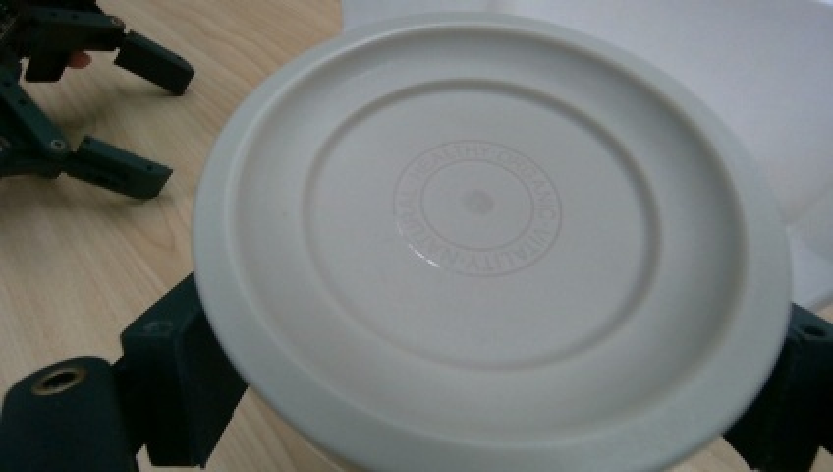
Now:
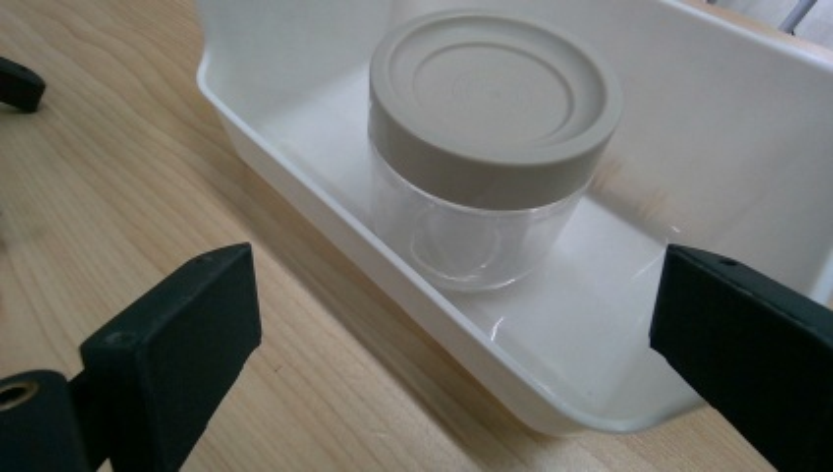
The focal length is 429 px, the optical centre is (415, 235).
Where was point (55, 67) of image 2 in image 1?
[194, 60]
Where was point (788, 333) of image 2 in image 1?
on the gripper
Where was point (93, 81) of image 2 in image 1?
[224, 70]
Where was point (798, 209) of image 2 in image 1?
out of view
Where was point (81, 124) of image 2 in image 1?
[219, 105]
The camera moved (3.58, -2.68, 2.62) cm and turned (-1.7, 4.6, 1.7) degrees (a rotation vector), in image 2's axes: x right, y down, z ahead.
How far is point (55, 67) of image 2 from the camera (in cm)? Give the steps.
Match in image 1: (194, 60)
Lens distortion: small
With the camera's turn undone = (194, 60) rotated by (1.7, -4.6, -1.7) degrees = (139, 44)
Shift in x = 139 - 55 = 84 px
Pixels from centre = 139 - 415 = -276 px
Depth = (focal length · move right - pixels from centre · move ahead) / shift = (429 · 3.58 - (-276) · 2.62) / 84 = (1535.82 - (-723.12)) / 84 = 2258.94 / 84 = 26.9 cm
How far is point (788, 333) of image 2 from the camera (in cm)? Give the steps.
Match in image 1: it moves with the camera, so can't triangulate
Depth by eye ≈ 6.3 cm
